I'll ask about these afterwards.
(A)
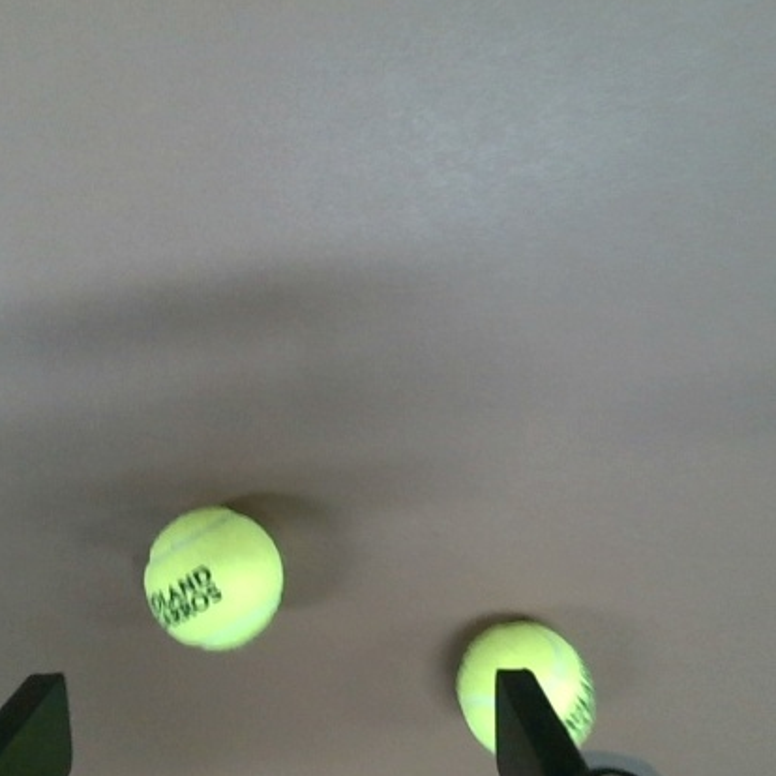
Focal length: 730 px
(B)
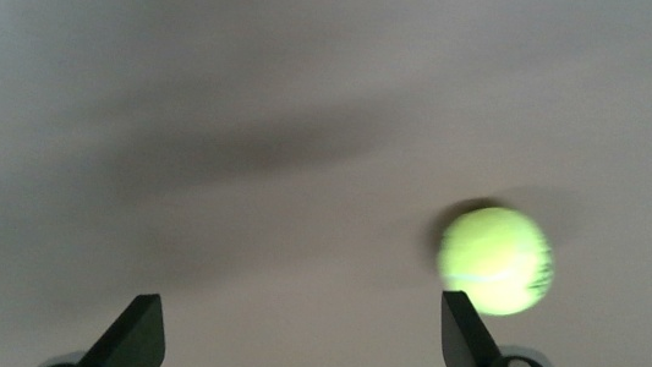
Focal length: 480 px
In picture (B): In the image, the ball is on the right.
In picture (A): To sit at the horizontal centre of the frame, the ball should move right.
